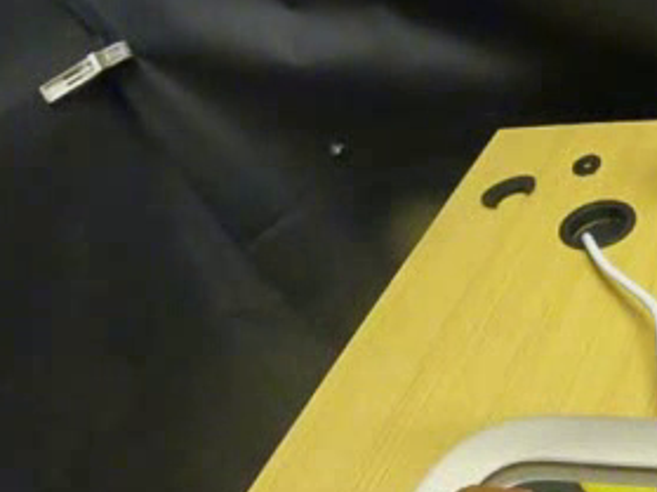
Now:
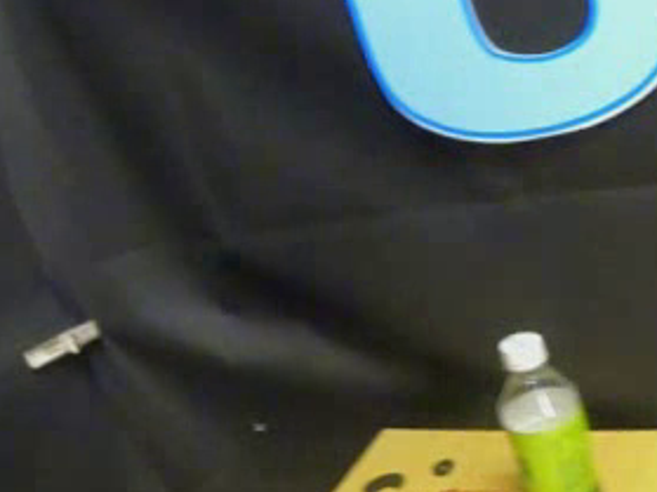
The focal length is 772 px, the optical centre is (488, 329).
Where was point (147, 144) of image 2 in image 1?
out of view
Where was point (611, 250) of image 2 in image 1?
out of view
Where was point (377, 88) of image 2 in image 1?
out of view
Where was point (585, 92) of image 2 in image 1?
out of view
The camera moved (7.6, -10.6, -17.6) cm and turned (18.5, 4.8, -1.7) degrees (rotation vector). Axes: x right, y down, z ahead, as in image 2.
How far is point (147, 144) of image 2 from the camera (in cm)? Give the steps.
In image 1: out of view, so can't triangulate
Depth by eye ≈ 81.7 cm
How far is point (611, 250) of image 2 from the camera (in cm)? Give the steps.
In image 1: out of view, so can't triangulate
Depth by eye ≈ 70.6 cm
